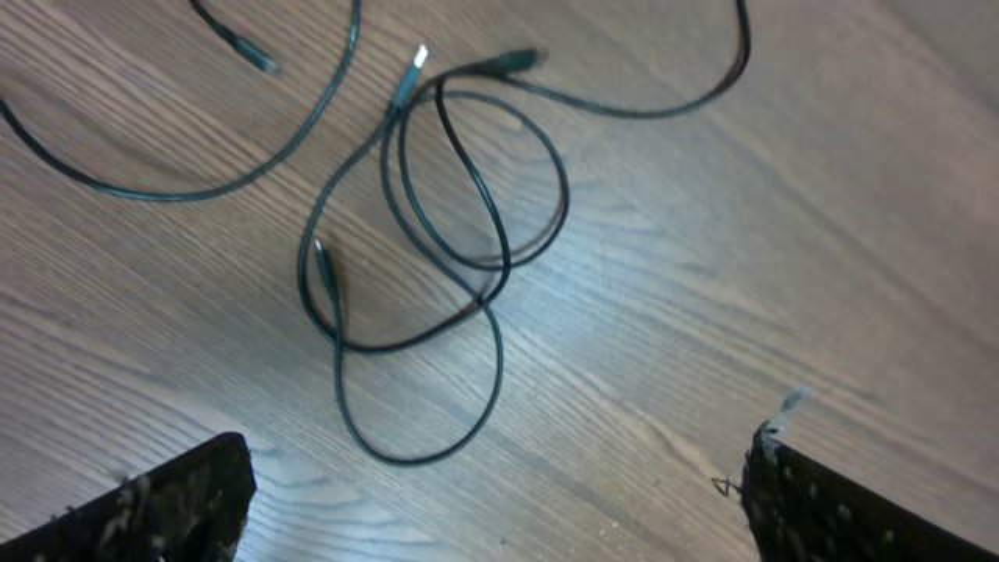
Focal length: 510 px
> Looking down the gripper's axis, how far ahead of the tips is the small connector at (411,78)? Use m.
Roughly 0.288 m
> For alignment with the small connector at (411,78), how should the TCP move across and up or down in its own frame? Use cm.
Left 6.0 cm, then up 4.6 cm
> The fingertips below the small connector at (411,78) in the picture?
Yes
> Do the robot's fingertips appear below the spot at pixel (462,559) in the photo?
No
